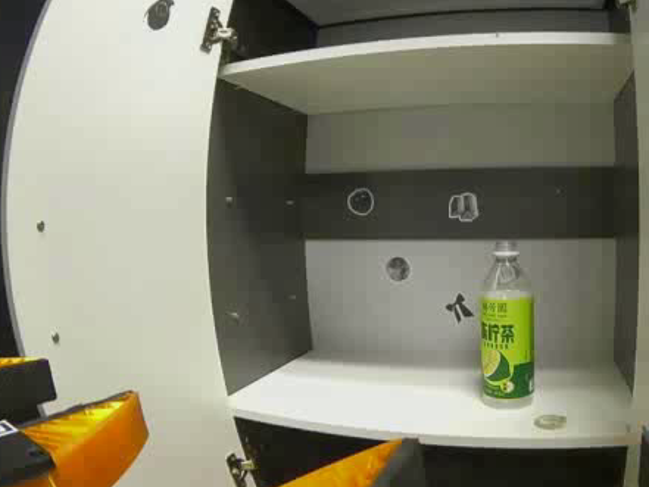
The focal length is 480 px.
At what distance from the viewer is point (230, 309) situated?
1.951ft

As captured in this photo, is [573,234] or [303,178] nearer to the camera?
[573,234]

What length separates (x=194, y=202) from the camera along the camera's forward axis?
0.53 meters

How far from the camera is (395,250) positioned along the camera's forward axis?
0.76 metres

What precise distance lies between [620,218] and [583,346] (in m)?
0.24

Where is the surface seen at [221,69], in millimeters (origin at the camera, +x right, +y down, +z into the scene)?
(-144, -231, 546)

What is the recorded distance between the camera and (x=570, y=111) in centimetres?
62.3

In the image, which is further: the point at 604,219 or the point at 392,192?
the point at 392,192

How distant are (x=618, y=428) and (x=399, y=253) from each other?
0.46 metres

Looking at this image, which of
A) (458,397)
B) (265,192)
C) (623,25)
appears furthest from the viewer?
(265,192)

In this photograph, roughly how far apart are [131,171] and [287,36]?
0.39 m

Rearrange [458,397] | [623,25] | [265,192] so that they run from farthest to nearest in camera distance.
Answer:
[265,192]
[458,397]
[623,25]

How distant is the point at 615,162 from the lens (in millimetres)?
599

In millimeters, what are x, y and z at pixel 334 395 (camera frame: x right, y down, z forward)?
(1, 224, 603)

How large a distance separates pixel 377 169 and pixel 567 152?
0.31 metres

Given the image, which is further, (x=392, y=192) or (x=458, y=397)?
(x=392, y=192)

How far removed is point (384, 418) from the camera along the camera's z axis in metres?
0.52

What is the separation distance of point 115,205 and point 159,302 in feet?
0.39

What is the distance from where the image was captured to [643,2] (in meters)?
0.29

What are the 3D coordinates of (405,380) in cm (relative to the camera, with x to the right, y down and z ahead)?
(10.4, 21.9, 63.8)

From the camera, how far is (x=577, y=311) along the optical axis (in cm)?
63.9

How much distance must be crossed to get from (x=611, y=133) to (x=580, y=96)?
0.295 feet

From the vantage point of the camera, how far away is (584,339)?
0.64 meters
